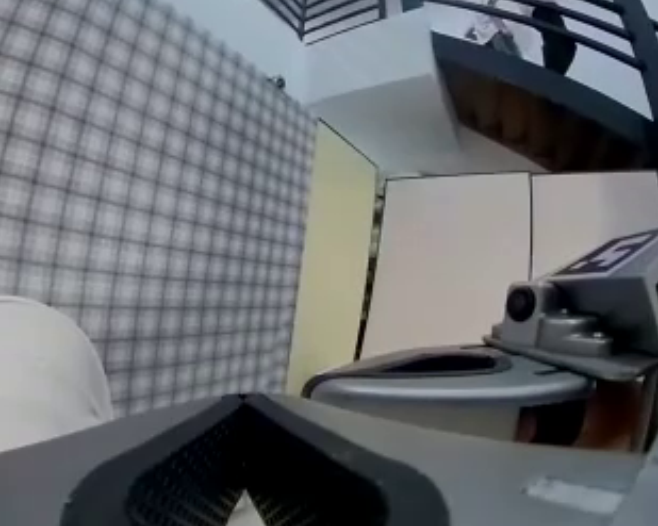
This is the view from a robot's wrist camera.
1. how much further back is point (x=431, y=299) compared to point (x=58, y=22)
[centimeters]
Approx. 151.7 cm.
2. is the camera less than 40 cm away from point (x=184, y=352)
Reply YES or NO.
NO.
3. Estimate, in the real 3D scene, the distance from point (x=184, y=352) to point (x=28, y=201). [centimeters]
Approx. 57.6 cm.
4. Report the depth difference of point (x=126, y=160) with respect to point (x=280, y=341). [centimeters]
Approx. -63.9 cm.
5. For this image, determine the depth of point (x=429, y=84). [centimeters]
Approx. 217.6 cm.
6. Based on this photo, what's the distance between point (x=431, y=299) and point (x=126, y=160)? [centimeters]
Approx. 173.6 cm.
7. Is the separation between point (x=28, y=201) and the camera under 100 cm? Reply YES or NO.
YES.
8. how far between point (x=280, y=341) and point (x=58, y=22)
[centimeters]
Approx. 124.5 cm.
